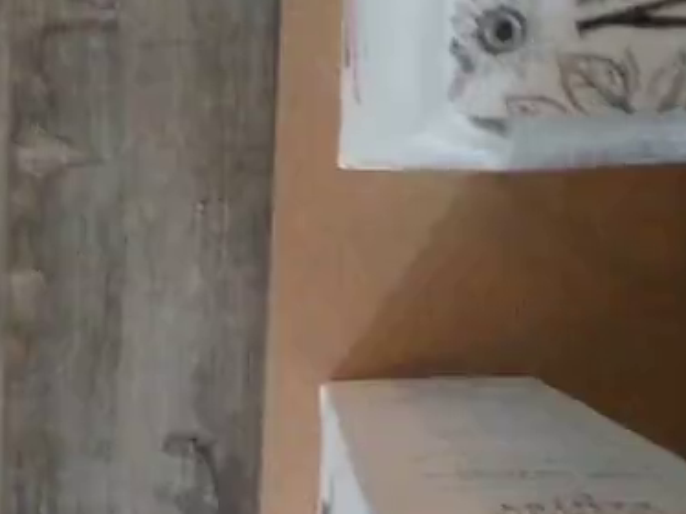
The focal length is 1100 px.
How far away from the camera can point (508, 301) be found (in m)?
0.336

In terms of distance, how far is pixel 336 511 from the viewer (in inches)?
9.87

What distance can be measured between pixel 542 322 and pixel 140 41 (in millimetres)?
175

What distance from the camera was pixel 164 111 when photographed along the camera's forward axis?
1.304 ft

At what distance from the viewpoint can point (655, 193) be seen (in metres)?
0.337

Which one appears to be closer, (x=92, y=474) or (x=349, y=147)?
(x=349, y=147)

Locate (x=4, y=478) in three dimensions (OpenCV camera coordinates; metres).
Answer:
(-0.120, 0.078, 0.397)

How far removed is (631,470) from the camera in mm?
203

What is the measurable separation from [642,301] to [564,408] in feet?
0.250

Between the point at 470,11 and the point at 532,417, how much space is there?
13.3cm

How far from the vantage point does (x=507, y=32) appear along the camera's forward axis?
150mm

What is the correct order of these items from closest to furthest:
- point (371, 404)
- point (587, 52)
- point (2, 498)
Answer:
point (587, 52) < point (371, 404) < point (2, 498)

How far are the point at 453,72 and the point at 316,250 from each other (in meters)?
0.185

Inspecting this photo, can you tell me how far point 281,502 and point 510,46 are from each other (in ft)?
0.710

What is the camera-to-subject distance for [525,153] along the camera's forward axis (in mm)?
171

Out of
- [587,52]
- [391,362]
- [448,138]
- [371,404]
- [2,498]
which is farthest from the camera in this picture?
[2,498]

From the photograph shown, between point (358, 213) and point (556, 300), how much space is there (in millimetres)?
65

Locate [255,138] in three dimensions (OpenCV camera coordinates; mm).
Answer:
(-32, -43, 402)

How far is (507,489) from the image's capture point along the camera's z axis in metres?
0.190

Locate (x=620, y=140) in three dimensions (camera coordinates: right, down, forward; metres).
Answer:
(0.040, -0.017, 0.162)

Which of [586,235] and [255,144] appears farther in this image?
[255,144]

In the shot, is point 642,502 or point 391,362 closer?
point 642,502

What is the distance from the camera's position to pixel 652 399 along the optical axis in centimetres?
34.0
